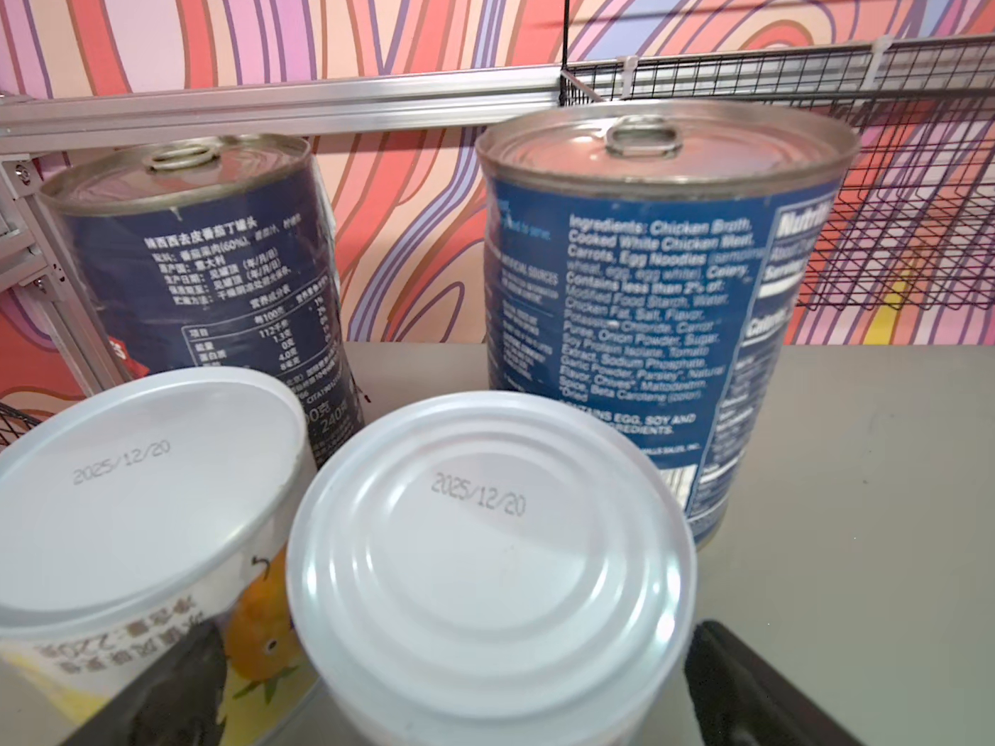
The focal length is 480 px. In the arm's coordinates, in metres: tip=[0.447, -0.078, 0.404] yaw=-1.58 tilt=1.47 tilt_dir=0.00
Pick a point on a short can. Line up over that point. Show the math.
Short can: pixel (490, 573)
Spot straight below the gripper: (454, 655)
Gap right in the picture ≈ 0.007 m
Gap up in the picture ≈ 0.001 m
Picture right, in the arm's axes = (cos(yaw), sin(yaw)) = (cos(-1.58), sin(-1.58)) = (-0.009, -1.000)
Picture up, in the arm's axes = (-sin(yaw), cos(yaw)) = (1.000, -0.009)
Move = gap right × picture right + gap up × picture up = 0.007 × (-0.009, -1.000) + 0.001 × (1.000, -0.009) = (0.001, -0.007) m
New position = tip + move = (0.447, -0.078) + (0.001, -0.007) = (0.448, -0.085) m
Distance to move = √(0.001² + (-0.007)²) = 0.007 m
Lined up before moving (within 0.02 m)? 0.007 < 0.02, so yes
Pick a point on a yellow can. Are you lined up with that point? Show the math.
Yellow can: pixel (119, 493)
Spot straight below the gripper: (454, 655)
Gap right in the picture ≈ -0.072 m
Gap up in the picture ≈ 0.022 m
Picture right, in the arm's axes = (cos(yaw), sin(yaw)) = (cos(-1.58), sin(-1.58)) = (-0.009, -1.000)
Picture up, in the arm's axes = (-sin(yaw), cos(yaw)) = (1.000, -0.009)
Move = gap right × picture right + gap up × picture up = -0.072 × (-0.009, -1.000) + 0.022 × (1.000, -0.009) = (0.023, 0.072) m
New position = tip + move = (0.447, -0.078) + (0.023, 0.072) = (0.470, -0.006) m
Distance to move = √(0.023² + 0.072²) = 0.076 m
Lined up (within 0.02 m)? 0.076 ≥ 0.02, so no
